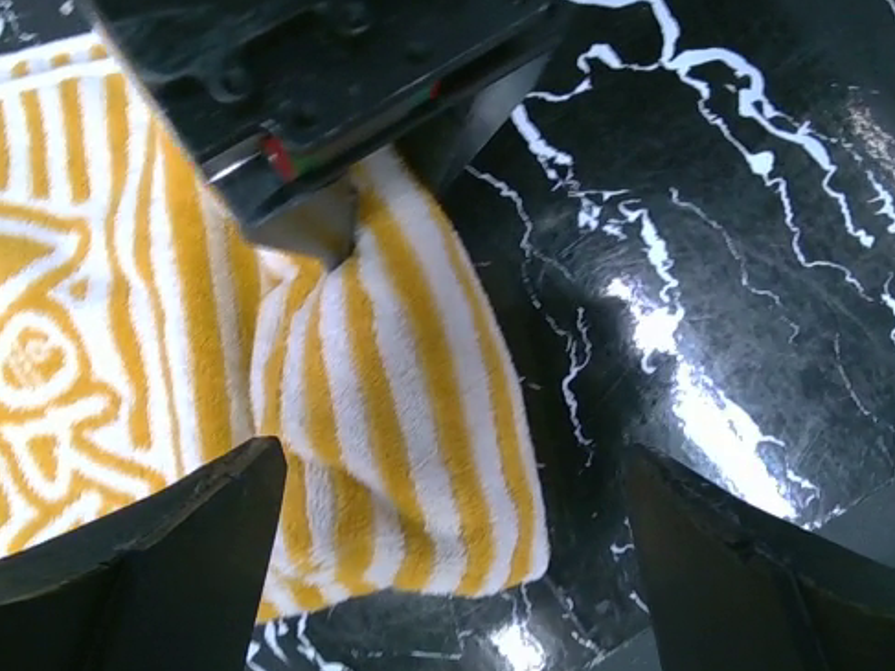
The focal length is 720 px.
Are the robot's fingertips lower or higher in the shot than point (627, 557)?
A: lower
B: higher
B
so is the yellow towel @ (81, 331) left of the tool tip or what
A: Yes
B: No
A
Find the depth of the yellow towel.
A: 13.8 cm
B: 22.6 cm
B
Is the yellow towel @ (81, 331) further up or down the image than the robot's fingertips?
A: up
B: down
A
